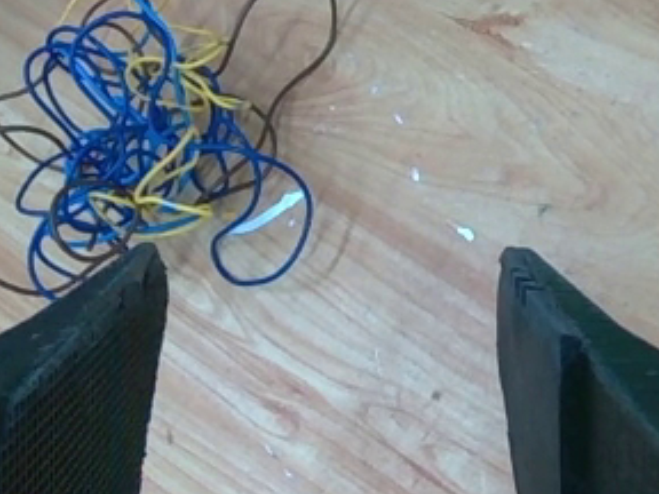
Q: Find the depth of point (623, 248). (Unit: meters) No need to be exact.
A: That's 0.29 m.
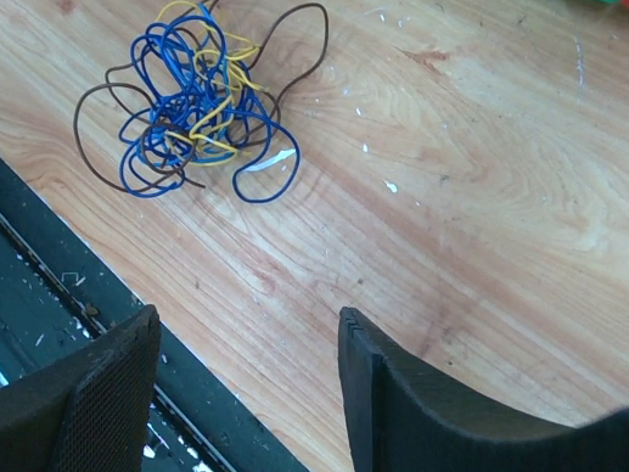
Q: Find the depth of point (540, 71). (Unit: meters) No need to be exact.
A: That's 0.26 m.
